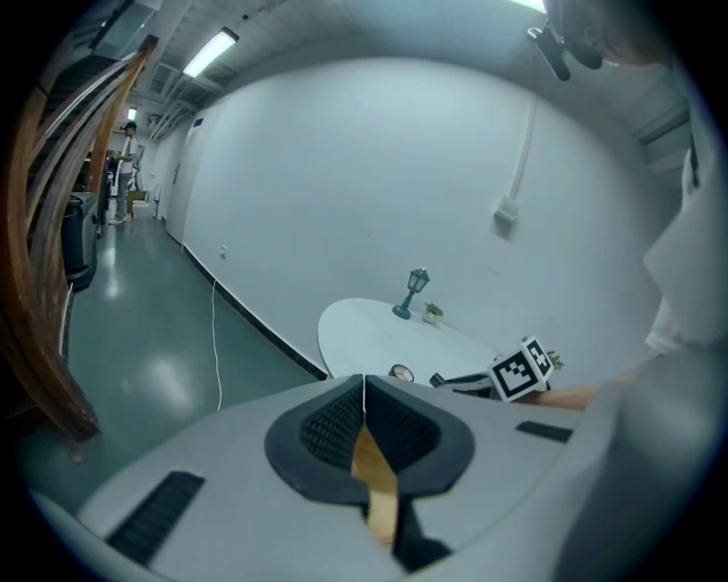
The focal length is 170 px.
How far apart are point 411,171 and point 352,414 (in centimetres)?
91.3

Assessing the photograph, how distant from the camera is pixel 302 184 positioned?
906 mm

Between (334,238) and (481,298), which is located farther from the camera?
(334,238)

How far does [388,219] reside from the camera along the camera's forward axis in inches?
30.61

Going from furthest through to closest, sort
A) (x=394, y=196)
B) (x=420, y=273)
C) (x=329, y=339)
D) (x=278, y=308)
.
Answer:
(x=278, y=308) → (x=394, y=196) → (x=420, y=273) → (x=329, y=339)

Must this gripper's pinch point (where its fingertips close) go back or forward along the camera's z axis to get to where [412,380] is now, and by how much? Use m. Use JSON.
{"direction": "forward", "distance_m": 0.189}

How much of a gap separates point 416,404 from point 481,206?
0.859 metres

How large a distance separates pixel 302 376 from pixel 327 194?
114.8cm

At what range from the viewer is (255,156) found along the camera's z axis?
3.316 ft

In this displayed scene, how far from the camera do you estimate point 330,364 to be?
0.934ft

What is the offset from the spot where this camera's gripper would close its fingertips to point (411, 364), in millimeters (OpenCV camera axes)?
(103, 121, 268)

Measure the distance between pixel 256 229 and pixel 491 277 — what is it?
146.5 cm

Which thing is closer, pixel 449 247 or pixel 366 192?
pixel 449 247

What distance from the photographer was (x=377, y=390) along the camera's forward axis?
0.092 meters

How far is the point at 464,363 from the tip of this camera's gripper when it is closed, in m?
0.519

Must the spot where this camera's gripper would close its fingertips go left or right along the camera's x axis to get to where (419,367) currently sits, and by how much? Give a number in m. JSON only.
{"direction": "right", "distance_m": 0.123}

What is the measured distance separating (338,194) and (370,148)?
300 mm

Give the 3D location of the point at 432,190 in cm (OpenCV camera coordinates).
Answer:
(31.3, -45.5, 68.6)

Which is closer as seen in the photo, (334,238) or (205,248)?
(334,238)

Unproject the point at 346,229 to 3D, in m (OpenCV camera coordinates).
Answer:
(-0.090, -0.317, 0.856)

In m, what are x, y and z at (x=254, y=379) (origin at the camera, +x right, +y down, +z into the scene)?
(-0.662, 0.539, 0.868)

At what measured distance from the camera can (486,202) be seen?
618 mm

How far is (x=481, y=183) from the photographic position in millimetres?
607

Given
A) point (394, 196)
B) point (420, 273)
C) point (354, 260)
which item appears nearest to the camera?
point (420, 273)

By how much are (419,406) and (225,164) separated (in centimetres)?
214.5

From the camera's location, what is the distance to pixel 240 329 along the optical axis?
116.1 centimetres

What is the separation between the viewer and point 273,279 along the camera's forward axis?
43.02 inches
